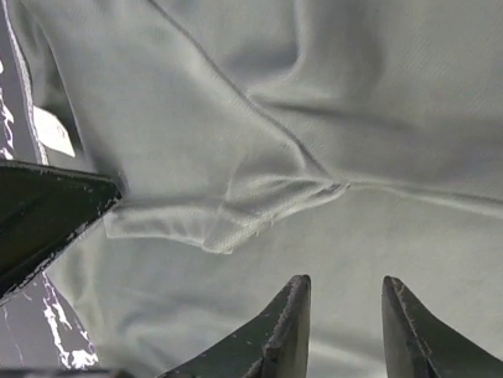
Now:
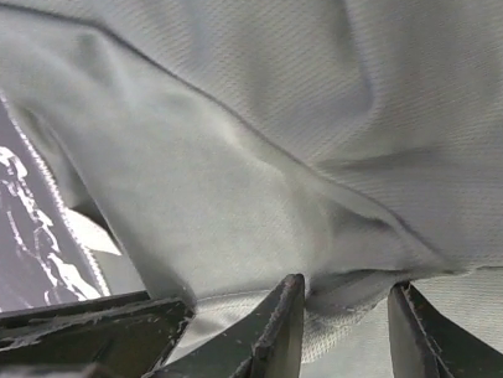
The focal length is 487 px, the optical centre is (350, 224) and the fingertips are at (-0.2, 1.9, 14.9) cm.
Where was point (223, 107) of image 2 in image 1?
[195, 44]
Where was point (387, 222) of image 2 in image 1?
[293, 148]
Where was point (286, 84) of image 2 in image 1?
[243, 42]
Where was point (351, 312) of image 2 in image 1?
[257, 215]
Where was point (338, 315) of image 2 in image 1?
[247, 216]
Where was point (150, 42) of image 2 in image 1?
out of view
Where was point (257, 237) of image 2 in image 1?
[196, 155]
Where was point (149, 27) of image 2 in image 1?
out of view
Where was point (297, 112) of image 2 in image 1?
[244, 59]
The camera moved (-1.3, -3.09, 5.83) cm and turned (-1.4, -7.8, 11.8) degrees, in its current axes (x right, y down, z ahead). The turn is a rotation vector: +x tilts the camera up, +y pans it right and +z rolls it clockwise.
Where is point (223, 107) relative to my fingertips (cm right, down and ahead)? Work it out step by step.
In image 1: (195, 44)
Lens distortion: small
Without the rotation = (195, 44) rotated by (1.4, 7.8, -11.8) degrees = (231, 65)
Shift in y = 65 − 107 = -42 px
Pixels from centre = 65 − 224 = -159 px
Depth = (focal length × move down − pixels from centre × move ahead) / shift = (487 × (-3.09) − (-159) × 5.83) / (-42) = (-1504.83 − (-926.97)) / (-42) = -577.86 / (-42) = 13.8 cm
Right of the camera = (x − centre x) × depth / focal length = (223 − 350) × 13.8 / 487 = -3.6 cm
Down from the camera = (y − centre y) × depth / focal length = (107 − 224) × 13.8 / 487 = -3.3 cm
From the fingertips = (right, down, depth) − fingertips = (-3.6, -3.3, 13.8) − (-0.2, 1.9, 14.9) = (-3.4, -5.2, -1.1) cm
Would closing now pinch that exact spot? no
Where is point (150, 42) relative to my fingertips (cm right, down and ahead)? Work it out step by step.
In image 1: out of view, so can't triangulate
Estimated depth ≈ 13.6 cm
Right of the camera = (x − centre x) × depth / focal length = (150 − 350) × 13.6 / 487 = -5.6 cm
Down from the camera = (y − centre y) × depth / focal length = (42 − 224) × 13.6 / 487 = -5.1 cm
From the fingertips = (right, down, depth) − fingertips = (-5.6, -5.1, 13.6) − (-0.2, 1.9, 14.9) = (-5.4, -7.0, -1.3) cm
Would closing now pinch that exact spot? no
